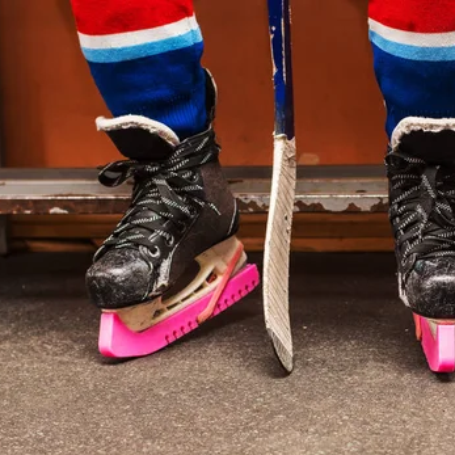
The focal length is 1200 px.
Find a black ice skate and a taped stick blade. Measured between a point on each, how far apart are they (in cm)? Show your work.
Black ice skate: pixel (165, 239), depth ≈ 125.6 cm
Taped stick blade: pixel (281, 251), depth ≈ 122.7 cm
Gap across the image ≈ 12.2 cm
Depth gap = 125.6 - 122.7 = 2.9 cm
Straight-line distance = √(gap across the image² + depth gap²) = √(12.2² + 2.9²) = 12.5 cm
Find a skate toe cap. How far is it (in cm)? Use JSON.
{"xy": [446, 289], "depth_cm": 115.6}
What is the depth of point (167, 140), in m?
1.261
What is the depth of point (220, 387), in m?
1.176
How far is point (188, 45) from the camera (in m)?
1.242
